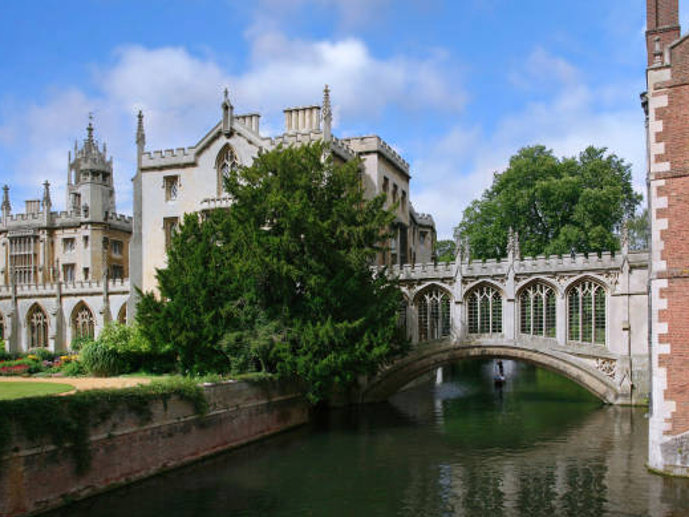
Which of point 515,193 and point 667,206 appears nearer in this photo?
point 667,206

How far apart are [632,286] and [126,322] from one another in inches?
1079

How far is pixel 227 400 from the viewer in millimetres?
21373

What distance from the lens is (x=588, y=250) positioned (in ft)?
127

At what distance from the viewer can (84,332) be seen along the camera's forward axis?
4522 cm

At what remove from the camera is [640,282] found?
2766cm

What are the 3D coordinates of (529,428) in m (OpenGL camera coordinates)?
(6.37, -5.87, -24.24)

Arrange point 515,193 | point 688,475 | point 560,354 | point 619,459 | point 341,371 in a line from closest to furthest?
point 688,475, point 619,459, point 341,371, point 560,354, point 515,193

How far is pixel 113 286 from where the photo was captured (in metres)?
44.1

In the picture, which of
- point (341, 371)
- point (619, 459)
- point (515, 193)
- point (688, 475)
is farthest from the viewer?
point (515, 193)

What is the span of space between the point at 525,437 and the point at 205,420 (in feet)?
32.9

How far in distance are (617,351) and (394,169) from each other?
16599mm

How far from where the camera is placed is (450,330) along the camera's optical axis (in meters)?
30.9

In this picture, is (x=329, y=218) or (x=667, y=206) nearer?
(x=667, y=206)

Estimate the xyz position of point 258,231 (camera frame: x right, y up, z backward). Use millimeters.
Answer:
(-2972, 917, -24534)

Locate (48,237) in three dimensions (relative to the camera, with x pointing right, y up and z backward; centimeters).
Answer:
(-2046, 147, -4967)

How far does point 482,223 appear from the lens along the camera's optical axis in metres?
44.1

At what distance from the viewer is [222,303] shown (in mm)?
25311

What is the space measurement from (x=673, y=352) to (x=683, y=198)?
332 cm

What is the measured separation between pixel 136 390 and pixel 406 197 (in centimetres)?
2620

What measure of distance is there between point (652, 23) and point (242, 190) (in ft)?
47.1

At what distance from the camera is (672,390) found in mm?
14792

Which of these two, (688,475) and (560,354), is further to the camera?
(560,354)
